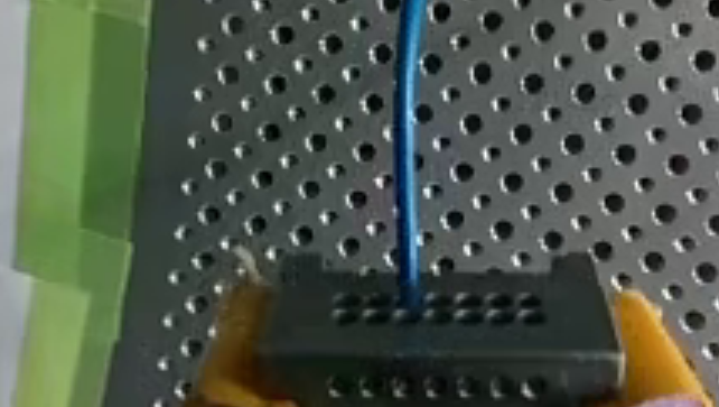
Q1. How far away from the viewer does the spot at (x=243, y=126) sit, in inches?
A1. I'd estimate 16 inches.

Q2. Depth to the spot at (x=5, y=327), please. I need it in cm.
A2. The depth is 46 centimetres.

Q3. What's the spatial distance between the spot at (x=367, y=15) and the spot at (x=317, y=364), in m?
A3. Estimated: 0.29 metres.

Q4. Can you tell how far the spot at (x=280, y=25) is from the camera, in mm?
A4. The camera is 398 millimetres from the spot at (x=280, y=25).

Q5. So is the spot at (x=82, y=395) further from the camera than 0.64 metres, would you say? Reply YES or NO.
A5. NO

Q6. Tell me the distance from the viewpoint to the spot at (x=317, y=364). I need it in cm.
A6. Around 11 centimetres.

